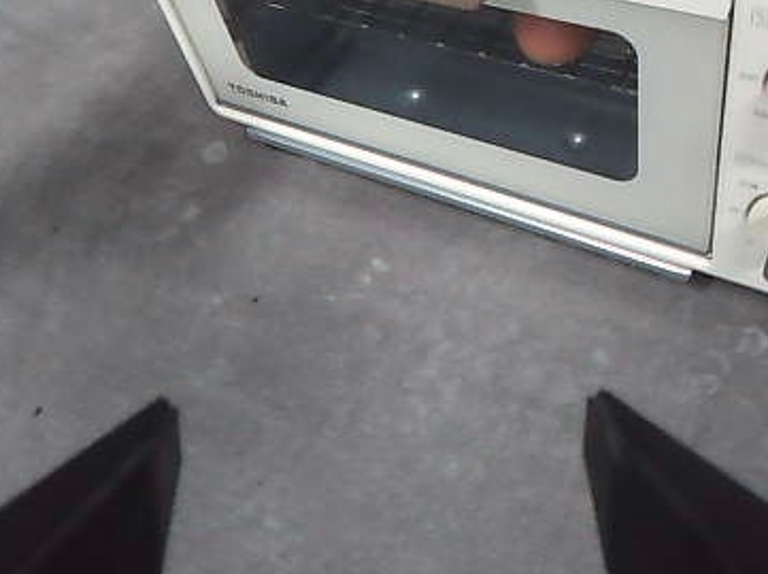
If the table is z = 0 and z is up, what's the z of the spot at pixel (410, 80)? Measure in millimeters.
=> 57
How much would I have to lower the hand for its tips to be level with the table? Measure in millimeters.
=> 292
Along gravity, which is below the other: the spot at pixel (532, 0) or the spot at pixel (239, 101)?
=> spot at pixel (239, 101)
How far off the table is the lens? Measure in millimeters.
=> 404
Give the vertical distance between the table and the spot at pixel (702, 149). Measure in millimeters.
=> 106
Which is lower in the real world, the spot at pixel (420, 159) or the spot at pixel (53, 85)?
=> spot at pixel (53, 85)
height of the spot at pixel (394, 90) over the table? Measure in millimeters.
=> 56
